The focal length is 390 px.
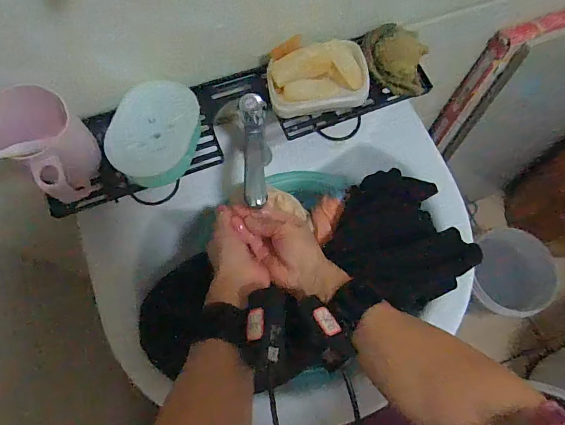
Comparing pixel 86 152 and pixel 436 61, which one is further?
pixel 436 61

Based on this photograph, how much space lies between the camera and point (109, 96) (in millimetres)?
434

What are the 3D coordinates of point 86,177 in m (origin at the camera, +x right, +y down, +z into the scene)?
(-0.223, -0.040, 0.445)

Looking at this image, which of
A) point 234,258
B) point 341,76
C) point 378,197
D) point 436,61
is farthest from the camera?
point 436,61

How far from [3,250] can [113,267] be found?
12.3 cm

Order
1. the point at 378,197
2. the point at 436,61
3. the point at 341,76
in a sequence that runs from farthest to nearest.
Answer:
the point at 436,61
the point at 378,197
the point at 341,76

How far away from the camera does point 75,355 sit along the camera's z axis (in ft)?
1.513

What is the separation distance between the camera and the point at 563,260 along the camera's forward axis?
1.082m

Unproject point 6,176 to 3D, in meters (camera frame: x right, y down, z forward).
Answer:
(-0.316, -0.041, 0.445)

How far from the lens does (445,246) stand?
0.525m

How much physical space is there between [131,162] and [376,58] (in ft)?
1.079

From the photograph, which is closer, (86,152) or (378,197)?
(86,152)

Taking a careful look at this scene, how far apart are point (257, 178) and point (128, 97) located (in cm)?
17.1

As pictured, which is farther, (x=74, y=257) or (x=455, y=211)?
(x=455, y=211)

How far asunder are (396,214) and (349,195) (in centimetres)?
6.8

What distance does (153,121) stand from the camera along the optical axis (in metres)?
0.448

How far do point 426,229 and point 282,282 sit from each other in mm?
223

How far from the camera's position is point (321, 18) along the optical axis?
46.5cm

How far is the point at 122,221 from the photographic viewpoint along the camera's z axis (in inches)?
20.54

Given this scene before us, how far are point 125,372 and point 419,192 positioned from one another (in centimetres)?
44.4

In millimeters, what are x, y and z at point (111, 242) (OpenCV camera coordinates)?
(-227, 39, 514)

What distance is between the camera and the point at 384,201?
1.719ft

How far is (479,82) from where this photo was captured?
0.751m
